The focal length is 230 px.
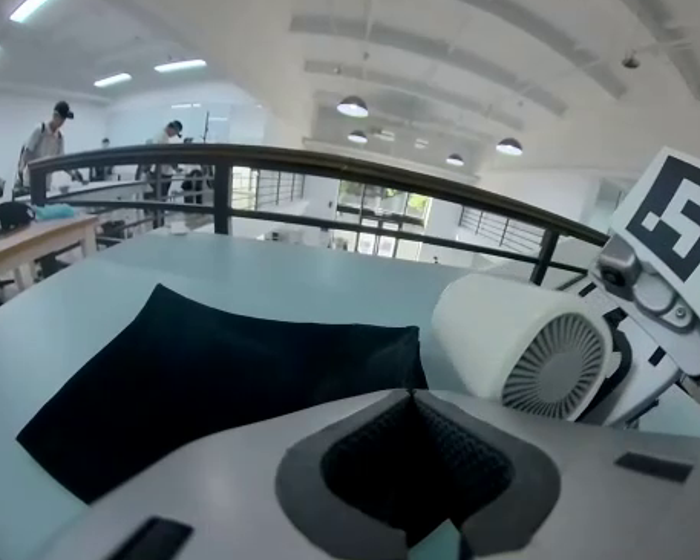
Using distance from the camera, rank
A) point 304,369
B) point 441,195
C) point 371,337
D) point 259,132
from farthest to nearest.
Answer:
point 259,132 → point 441,195 → point 371,337 → point 304,369

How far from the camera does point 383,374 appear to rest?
226mm

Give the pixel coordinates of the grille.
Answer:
[558,364]

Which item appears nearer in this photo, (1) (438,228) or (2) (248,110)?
(2) (248,110)

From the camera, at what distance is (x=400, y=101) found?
472.1 cm

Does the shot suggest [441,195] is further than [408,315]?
Yes

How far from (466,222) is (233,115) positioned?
684.4 cm

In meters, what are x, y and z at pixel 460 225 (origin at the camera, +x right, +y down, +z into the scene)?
(3.369, -1.725, 6.508)

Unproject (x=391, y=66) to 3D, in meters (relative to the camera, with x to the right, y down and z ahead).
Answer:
(0.586, -4.357, 3.663)

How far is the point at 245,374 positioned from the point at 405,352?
0.540 feet

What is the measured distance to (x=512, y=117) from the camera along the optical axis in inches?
148.40

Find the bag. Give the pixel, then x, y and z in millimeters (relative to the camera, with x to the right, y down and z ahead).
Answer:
(206, 371), at (-138, 84, 205)

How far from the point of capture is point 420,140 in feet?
18.335

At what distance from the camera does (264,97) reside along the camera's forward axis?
3.698 metres

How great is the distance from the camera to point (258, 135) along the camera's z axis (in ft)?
15.891

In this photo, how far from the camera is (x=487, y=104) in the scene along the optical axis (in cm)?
377.7

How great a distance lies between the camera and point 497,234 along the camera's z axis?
5.414 meters

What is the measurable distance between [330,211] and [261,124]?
354.3 cm

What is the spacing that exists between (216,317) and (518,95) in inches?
228.94
